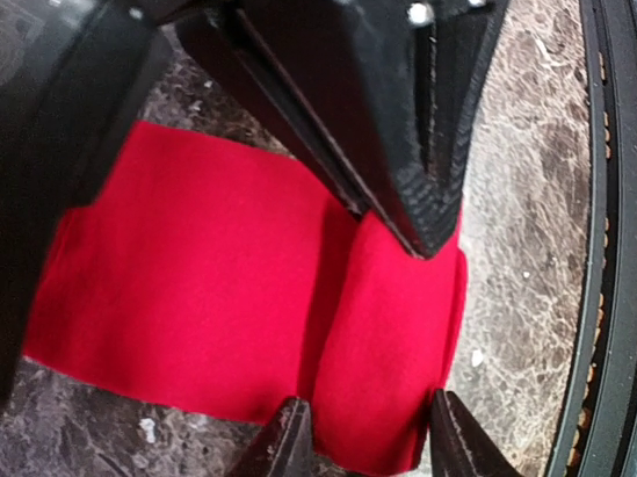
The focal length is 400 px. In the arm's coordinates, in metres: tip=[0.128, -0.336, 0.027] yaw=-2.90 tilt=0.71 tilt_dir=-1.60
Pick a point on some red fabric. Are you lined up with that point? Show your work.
Red fabric: pixel (217, 288)
Going straight down, the gripper lands at: (370, 408)
Error right in the image ≈ -0.039 m
Error up in the image ≈ 0.030 m
Image right, in the arm's axes = (cos(yaw), sin(yaw)) = (cos(-2.90), sin(-2.90)) = (-0.971, -0.239)
Image up, in the arm's axes = (-sin(yaw), cos(yaw)) = (0.239, -0.971)
Move = error right * image right + error up * image up = -0.039 * (-0.971, -0.239) + 0.030 * (0.239, -0.971) = (0.045, -0.020) m
Target = tip + move = (0.128, -0.336) + (0.045, -0.020) = (0.173, -0.356) m
Length of the move = sqrt(0.045^2 + (-0.020)^2) = 0.049 m
Lined up (within 0.02 m)? 0.049 >= 0.02, so no
